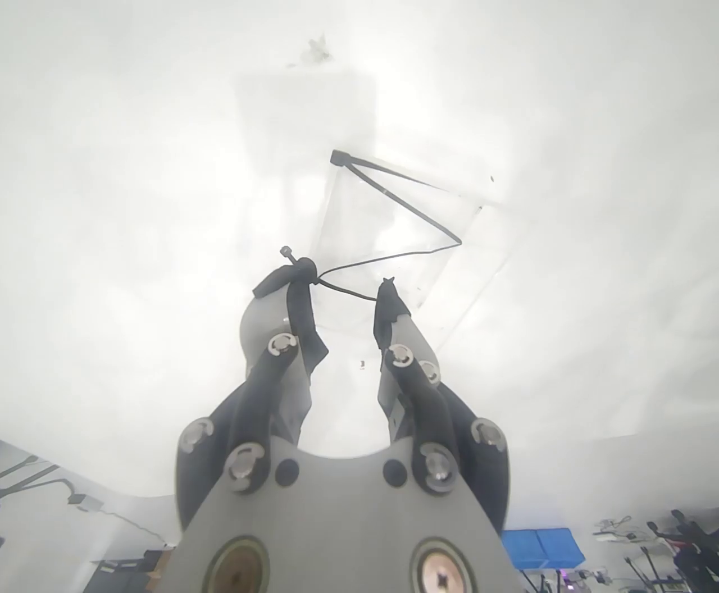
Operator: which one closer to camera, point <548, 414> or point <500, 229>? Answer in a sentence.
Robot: Looking at point <548, 414> and point <500, 229>, what sits nearer the lens is point <500, 229>.
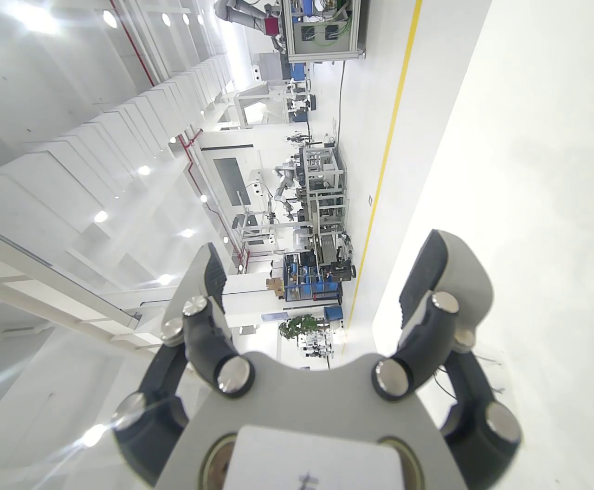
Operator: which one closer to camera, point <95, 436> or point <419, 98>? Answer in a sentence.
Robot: Looking at point <95, 436> and point <419, 98>, what sits nearer the lens is point <419, 98>.
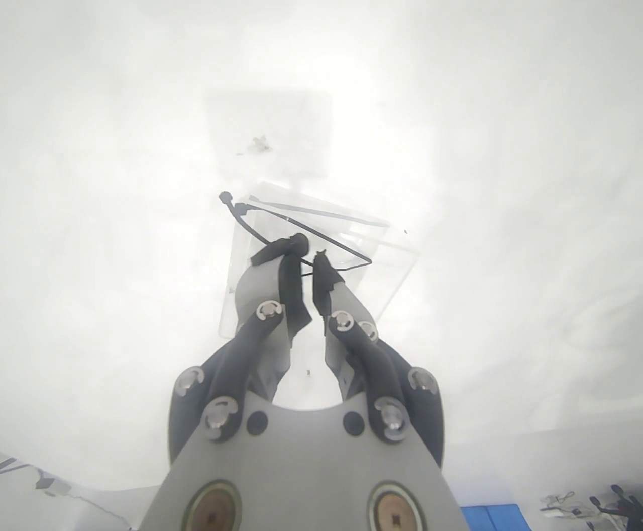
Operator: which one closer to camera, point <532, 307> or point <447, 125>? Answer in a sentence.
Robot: Looking at point <532, 307> and point <447, 125>, what sits nearer the lens is point <447, 125>.
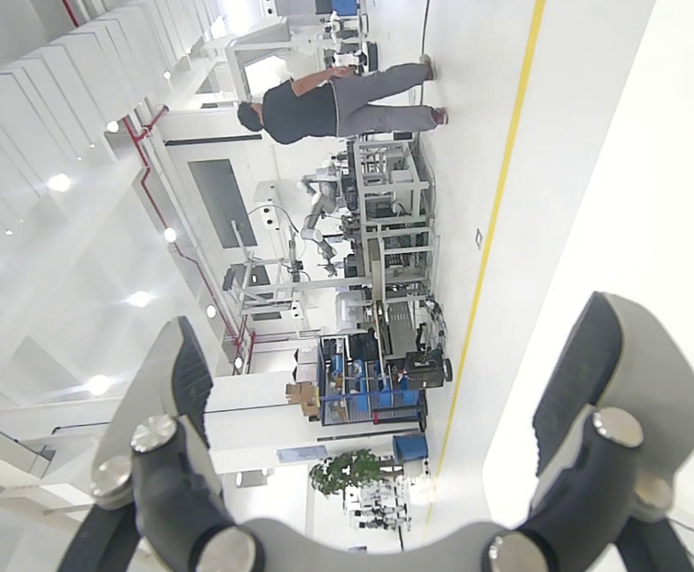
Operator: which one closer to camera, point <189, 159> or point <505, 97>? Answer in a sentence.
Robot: Looking at point <189, 159> and point <505, 97>, what sits nearer the lens is point <505, 97>.
